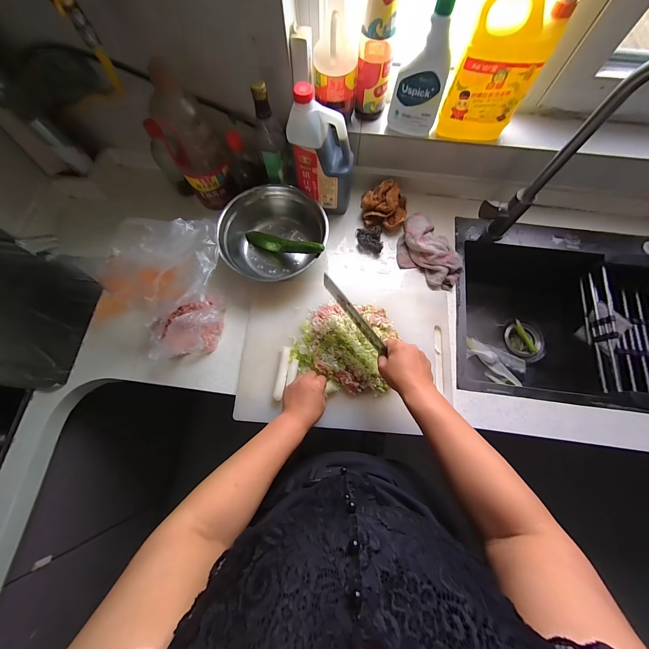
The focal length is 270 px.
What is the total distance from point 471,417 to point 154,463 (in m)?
1.137

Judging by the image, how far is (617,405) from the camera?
0.590 metres

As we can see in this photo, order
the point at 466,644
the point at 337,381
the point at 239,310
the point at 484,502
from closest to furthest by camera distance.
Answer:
the point at 466,644, the point at 484,502, the point at 337,381, the point at 239,310

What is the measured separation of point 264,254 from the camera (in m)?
0.695

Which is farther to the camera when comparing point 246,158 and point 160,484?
point 160,484

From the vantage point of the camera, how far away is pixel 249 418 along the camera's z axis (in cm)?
56.6

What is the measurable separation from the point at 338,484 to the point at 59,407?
0.677 m

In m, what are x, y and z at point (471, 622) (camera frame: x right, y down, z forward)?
(0.094, 0.191, 0.175)

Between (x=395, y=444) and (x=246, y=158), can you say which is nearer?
(x=246, y=158)

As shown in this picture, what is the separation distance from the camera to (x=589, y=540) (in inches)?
53.10

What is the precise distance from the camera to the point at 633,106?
0.626 m

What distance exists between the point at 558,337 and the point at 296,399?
98.7 cm

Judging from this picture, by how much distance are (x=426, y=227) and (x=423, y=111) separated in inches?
9.21

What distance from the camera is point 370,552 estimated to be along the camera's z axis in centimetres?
21.3

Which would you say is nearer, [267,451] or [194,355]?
[267,451]

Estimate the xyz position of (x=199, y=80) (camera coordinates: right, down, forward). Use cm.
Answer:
(-24.2, -47.2, 52.8)

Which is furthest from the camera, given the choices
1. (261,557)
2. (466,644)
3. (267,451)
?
(267,451)

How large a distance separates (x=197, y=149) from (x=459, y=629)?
0.777 meters

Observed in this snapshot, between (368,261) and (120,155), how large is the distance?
0.746 m

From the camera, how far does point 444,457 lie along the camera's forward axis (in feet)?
1.205

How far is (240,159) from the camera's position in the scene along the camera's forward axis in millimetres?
628

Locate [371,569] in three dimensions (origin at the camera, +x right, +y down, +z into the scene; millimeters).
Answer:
(36, 183, 204)

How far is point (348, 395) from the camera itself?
22.83 inches
